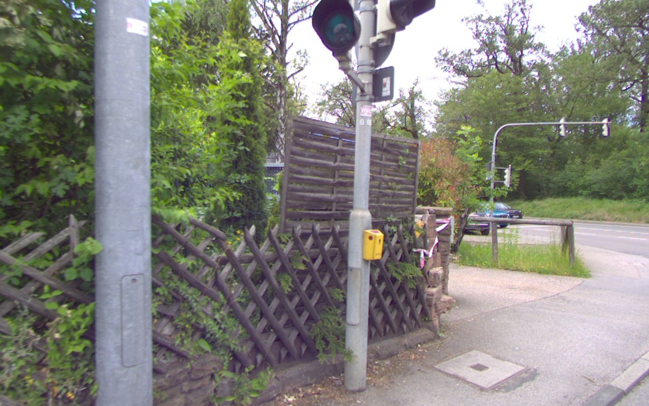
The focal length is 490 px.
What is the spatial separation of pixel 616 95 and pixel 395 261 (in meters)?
65.1

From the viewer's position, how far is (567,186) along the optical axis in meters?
48.6

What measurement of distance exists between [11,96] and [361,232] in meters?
2.34

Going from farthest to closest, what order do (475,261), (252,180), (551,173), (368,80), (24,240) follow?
1. (551,173)
2. (475,261)
3. (252,180)
4. (368,80)
5. (24,240)

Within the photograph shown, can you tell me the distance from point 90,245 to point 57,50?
882 mm

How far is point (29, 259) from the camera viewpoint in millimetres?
2287

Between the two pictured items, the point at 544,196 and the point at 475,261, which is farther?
the point at 544,196

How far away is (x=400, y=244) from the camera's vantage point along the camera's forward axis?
14.9 ft

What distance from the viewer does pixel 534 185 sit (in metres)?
58.0

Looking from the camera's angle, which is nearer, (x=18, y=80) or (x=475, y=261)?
(x=18, y=80)

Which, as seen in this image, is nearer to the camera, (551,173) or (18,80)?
(18,80)

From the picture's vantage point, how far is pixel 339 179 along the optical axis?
3932mm

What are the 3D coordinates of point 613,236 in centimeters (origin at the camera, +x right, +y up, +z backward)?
(1300, -148, -2372)

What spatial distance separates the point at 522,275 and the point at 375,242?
5.70m

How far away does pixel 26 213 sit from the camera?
2.52 metres

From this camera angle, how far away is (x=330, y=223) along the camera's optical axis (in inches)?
156

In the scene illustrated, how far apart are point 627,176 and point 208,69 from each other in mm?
46723

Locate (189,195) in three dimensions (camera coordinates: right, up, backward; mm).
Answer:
(-796, 45, -2791)

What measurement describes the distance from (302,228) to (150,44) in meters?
1.82

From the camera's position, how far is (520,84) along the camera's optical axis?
48.8 meters

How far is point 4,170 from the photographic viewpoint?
2483mm

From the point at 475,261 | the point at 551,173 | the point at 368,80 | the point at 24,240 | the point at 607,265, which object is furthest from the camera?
the point at 551,173

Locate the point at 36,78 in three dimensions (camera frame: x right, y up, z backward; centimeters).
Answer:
(-147, 62, -235)
